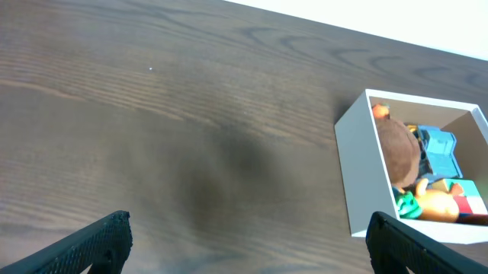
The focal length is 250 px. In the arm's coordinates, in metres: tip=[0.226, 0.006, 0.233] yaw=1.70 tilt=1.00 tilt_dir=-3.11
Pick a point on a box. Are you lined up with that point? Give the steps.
Box: pixel (456, 116)
Spot straight below the gripper: (212, 264)
Offset right in the picture ≈ 0.362 m
Offset up in the picture ≈ 0.210 m
Picture right, in the arm's axes = (cos(yaw), sin(yaw)) = (cos(1.70), sin(1.70)) = (-0.129, 0.992)
Picture up, in the arm's axes = (-sin(yaw), cos(yaw)) = (-0.992, -0.129)
Move = offset right * picture right + offset up * picture up = 0.362 * (-0.129, 0.992) + 0.210 * (-0.992, -0.129) = (-0.255, 0.332) m
New position = tip + move = (0.226, 0.006) + (-0.255, 0.332) = (-0.029, 0.338) m
Length of the move = sqrt((-0.255)^2 + 0.332^2) = 0.419 m
Lined up (within 0.02 m)? 0.419 >= 0.02, so no
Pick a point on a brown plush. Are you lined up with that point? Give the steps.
Brown plush: pixel (400, 148)
Spot straight below the gripper: (212, 264)
Offset right in the picture ≈ 0.228 m
Offset up in the picture ≈ 0.135 m
Picture right, in the arm's axes = (cos(yaw), sin(yaw)) = (cos(1.70), sin(1.70)) = (-0.129, 0.992)
Picture up, in the arm's axes = (-sin(yaw), cos(yaw)) = (-0.992, -0.129)
Move = offset right * picture right + offset up * picture up = 0.228 * (-0.129, 0.992) + 0.135 * (-0.992, -0.129) = (-0.163, 0.209) m
New position = tip + move = (0.226, 0.006) + (-0.163, 0.209) = (0.063, 0.215) m
Length of the move = sqrt((-0.163)^2 + 0.209^2) = 0.265 m
Lined up (within 0.02 m)? 0.265 >= 0.02, so no
